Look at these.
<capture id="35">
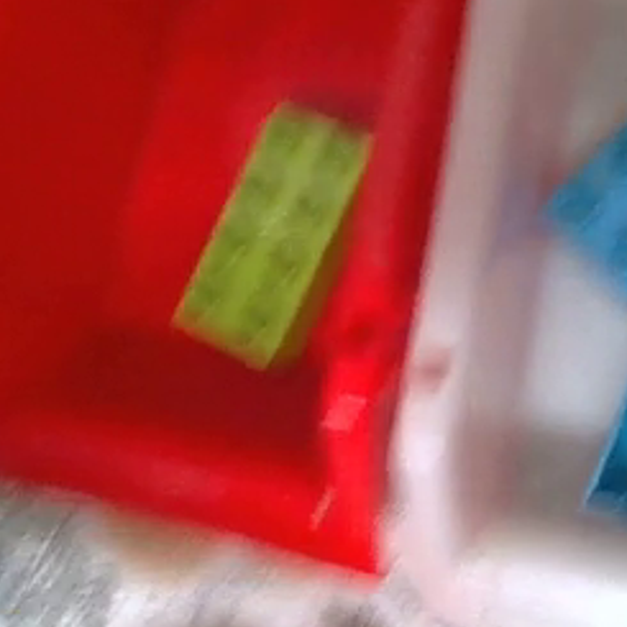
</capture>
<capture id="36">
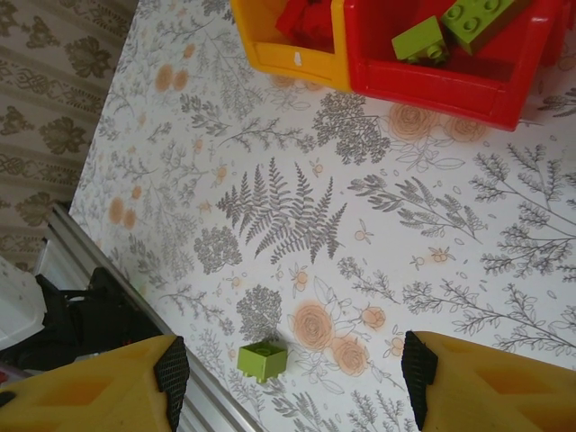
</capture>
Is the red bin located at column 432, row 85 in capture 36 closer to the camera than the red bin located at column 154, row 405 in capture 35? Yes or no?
Yes
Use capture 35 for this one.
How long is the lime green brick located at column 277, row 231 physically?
6.9 cm
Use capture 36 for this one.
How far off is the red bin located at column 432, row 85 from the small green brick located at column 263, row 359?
24.5 cm
